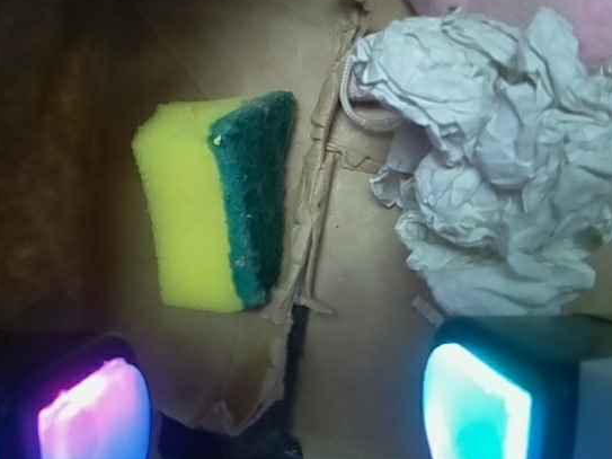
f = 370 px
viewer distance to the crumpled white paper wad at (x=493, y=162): 60 millimeters
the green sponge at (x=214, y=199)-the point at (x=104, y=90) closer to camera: The green sponge at (x=214, y=199)
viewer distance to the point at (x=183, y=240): 89 millimeters
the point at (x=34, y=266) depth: 116 millimeters
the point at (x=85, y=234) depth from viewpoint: 127 millimeters
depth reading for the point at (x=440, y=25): 61 millimeters
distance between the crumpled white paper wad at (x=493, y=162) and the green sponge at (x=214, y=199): 55 millimeters
